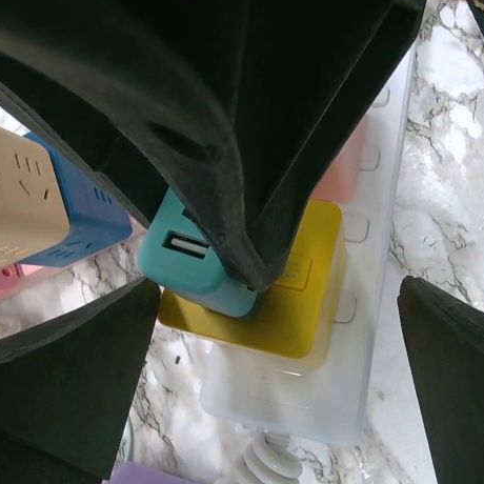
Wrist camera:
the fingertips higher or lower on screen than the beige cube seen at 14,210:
lower
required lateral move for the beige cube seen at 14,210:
left
